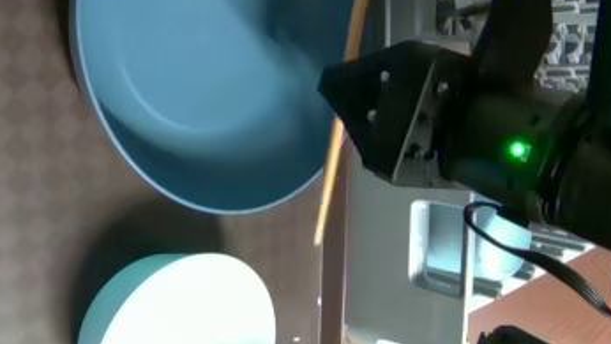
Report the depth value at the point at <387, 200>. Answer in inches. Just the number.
17.0
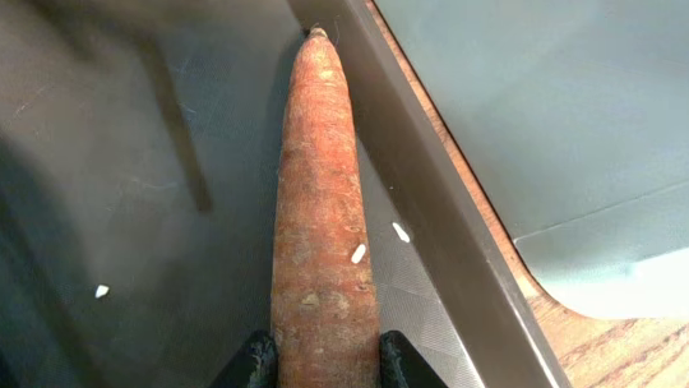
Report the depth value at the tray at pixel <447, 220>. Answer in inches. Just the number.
4.4
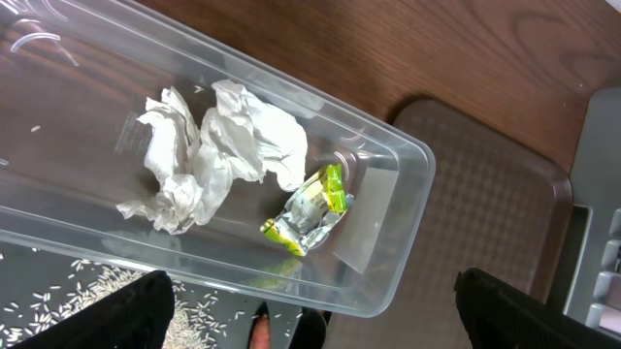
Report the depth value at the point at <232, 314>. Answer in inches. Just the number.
11.1
